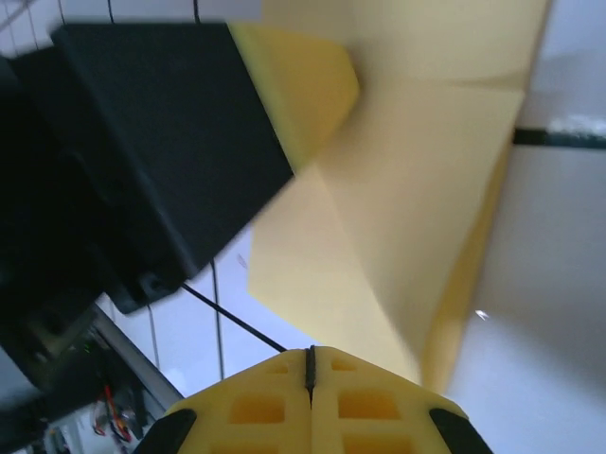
Is point <391, 211> further back in the scene than point <188, 350>? (yes/no) no
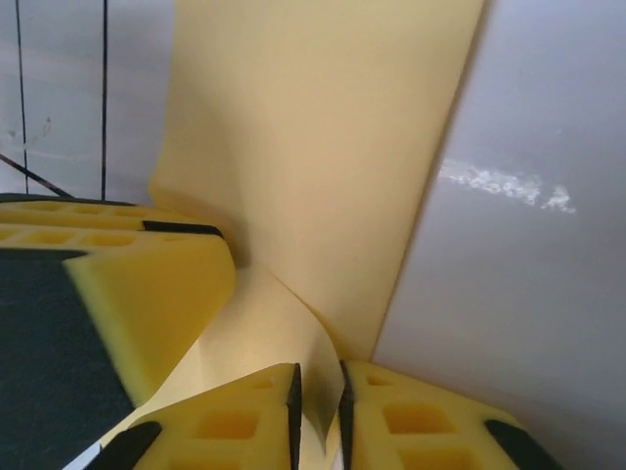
Is point <257, 303> further back in the scene than point <426, 340>? (yes/no) yes
